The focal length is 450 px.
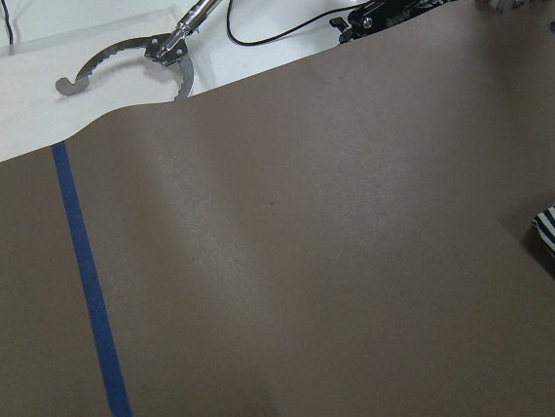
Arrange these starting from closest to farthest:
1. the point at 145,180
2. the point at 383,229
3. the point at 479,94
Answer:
the point at 383,229, the point at 145,180, the point at 479,94

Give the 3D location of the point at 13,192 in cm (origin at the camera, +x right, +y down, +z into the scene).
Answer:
(-18.2, -1.1, 31.5)

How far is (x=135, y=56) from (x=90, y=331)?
1.230 ft

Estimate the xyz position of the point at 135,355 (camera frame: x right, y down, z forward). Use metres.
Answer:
(-0.078, 0.081, 0.252)

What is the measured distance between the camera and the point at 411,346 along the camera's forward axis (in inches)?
9.64

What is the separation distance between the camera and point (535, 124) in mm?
319

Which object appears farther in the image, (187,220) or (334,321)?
(187,220)

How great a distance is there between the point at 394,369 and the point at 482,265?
83mm

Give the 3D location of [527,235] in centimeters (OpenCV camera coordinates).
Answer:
(15.3, 1.6, 27.4)

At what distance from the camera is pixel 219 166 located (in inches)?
12.45

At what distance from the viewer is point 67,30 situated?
1.871 ft

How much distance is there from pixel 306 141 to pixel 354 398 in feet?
0.563

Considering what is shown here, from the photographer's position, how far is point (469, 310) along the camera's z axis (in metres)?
0.253

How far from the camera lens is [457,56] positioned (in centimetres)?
35.8

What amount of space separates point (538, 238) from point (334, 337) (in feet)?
0.461

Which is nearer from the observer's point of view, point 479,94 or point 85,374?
point 85,374

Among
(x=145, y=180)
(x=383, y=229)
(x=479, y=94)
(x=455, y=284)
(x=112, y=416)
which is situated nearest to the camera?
(x=112, y=416)

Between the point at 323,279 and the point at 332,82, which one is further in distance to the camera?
the point at 332,82

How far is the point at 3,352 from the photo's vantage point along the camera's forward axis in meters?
0.257

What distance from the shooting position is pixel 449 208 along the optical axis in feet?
0.944

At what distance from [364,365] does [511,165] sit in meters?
0.170

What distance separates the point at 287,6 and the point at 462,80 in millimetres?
309

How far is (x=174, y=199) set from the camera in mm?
304
